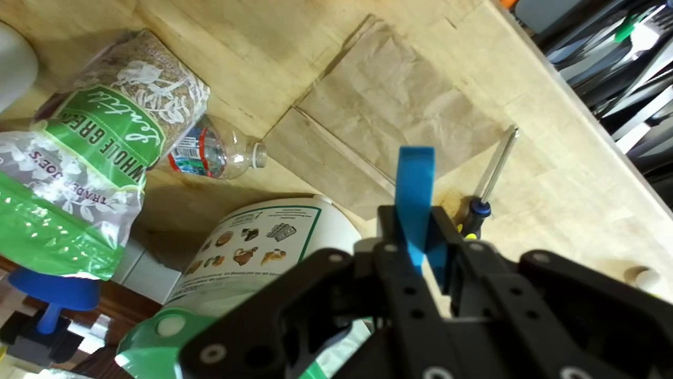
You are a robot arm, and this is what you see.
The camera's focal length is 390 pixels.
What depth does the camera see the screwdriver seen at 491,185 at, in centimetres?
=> About 39.3 cm
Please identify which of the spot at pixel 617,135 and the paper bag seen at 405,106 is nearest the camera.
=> The paper bag seen at 405,106
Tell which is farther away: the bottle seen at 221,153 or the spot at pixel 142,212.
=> The spot at pixel 142,212
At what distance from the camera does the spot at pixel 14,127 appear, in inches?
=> About 18.9 in
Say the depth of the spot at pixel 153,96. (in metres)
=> About 0.310 m
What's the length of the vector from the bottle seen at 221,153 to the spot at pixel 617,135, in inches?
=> About 19.3 in
